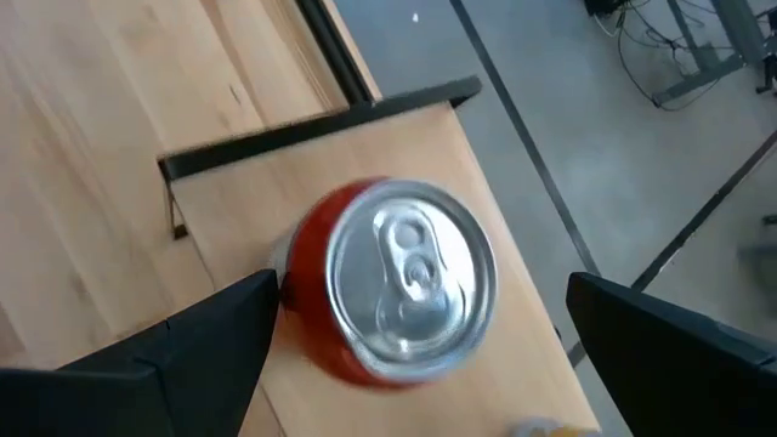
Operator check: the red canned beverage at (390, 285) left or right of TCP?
Easy: left.
